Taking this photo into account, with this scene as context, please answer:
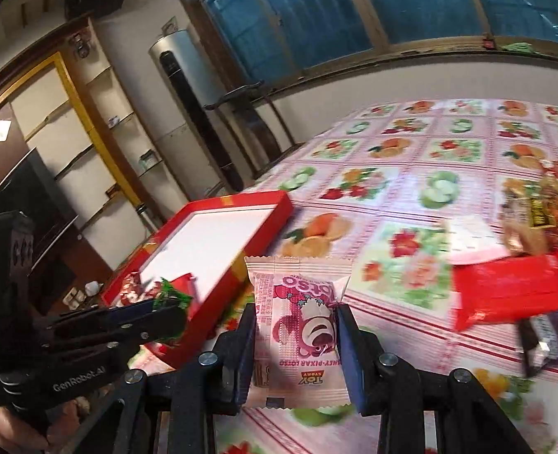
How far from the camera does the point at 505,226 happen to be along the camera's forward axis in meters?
0.16

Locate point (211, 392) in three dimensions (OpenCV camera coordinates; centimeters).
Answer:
(-2.1, 4.9, 6.3)

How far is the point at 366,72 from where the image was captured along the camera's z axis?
117.0 centimetres

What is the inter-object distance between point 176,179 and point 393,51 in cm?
179.2

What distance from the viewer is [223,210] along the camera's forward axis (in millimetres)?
448

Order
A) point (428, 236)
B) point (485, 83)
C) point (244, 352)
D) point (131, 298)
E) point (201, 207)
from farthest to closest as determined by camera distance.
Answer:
point (485, 83), point (201, 207), point (131, 298), point (428, 236), point (244, 352)

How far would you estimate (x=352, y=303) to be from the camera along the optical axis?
201mm

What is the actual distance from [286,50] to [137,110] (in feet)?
3.98

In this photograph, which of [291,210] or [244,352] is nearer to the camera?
[244,352]

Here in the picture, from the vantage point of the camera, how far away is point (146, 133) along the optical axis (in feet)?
5.61

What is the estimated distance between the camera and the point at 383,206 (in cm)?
28.7

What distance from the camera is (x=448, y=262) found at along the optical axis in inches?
7.22

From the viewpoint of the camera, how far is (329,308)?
0.350ft

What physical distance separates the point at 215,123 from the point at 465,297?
1.98 meters

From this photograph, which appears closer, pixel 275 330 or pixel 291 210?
pixel 275 330

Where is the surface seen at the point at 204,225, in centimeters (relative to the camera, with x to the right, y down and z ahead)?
(-13.3, -0.3, 44.1)

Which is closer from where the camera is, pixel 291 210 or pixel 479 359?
pixel 479 359

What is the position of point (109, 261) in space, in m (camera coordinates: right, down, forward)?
(-1.437, 0.259, 1.777)

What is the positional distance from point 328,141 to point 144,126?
5.710 feet

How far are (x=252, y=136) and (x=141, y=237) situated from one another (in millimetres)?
1292

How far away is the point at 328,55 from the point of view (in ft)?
4.54

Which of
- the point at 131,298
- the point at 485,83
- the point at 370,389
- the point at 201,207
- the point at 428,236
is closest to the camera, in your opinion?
the point at 370,389

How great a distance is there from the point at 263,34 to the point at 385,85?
42.59 inches
